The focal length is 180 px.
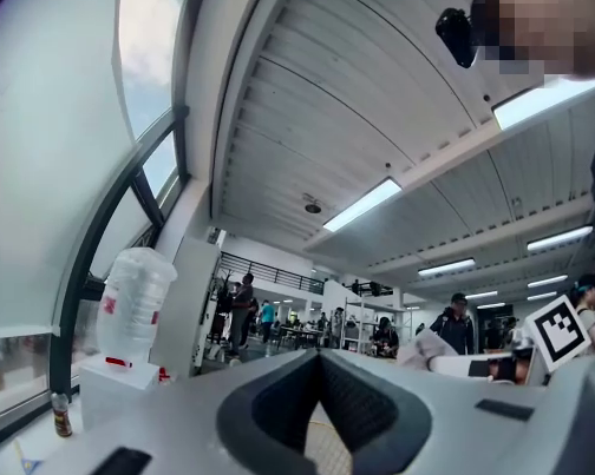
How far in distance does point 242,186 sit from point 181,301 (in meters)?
1.73

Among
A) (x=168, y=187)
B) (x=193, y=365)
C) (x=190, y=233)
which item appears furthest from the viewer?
(x=190, y=233)

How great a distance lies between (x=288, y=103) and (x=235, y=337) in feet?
12.18

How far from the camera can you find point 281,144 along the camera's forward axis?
185.7 cm

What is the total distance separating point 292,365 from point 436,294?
5.65 metres

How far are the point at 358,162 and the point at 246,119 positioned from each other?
1234 mm

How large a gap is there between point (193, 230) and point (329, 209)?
1.93 m

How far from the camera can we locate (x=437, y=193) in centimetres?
187.1

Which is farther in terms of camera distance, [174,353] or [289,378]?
[174,353]

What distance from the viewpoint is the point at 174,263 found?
1.67 metres

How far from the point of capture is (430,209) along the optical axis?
2.13 metres

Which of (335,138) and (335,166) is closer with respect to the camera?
(335,138)

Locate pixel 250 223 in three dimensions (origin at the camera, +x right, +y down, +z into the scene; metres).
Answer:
(-0.904, -0.282, 3.463)

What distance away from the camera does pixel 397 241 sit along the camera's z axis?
119.33 inches

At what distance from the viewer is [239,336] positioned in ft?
10.20

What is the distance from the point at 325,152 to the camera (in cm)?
183.9

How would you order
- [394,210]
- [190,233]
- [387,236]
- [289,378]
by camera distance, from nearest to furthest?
[289,378], [190,233], [394,210], [387,236]

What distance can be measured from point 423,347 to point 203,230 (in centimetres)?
326.9

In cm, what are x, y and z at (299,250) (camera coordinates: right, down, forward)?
(3.2, 26.6, 366.8)

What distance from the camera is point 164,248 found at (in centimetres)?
168.4

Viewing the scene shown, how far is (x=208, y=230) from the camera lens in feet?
10.90

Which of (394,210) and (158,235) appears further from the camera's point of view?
(394,210)

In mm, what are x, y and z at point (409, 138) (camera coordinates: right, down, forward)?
(1026, -987, 1429)
